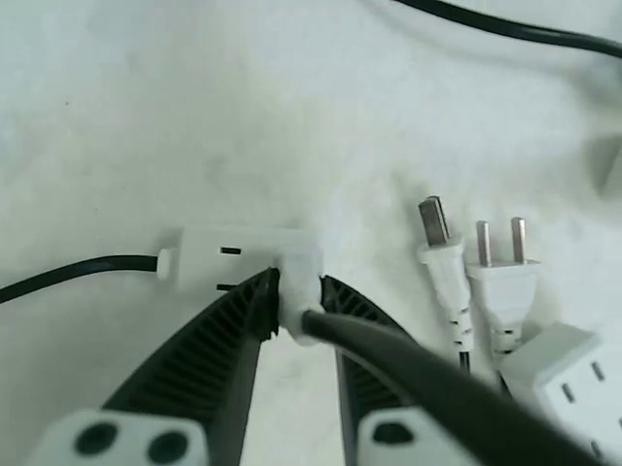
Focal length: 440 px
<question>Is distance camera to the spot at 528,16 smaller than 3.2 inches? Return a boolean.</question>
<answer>False</answer>
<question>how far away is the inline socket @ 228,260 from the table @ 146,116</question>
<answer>Roughly 2.5 inches</answer>
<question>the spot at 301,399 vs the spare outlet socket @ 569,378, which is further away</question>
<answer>The spot at 301,399</answer>
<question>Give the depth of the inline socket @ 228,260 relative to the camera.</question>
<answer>Roughly 6.0 inches</answer>
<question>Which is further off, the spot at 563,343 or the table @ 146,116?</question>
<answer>The table @ 146,116</answer>
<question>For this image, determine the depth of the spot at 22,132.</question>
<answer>Roughly 6.4 inches</answer>
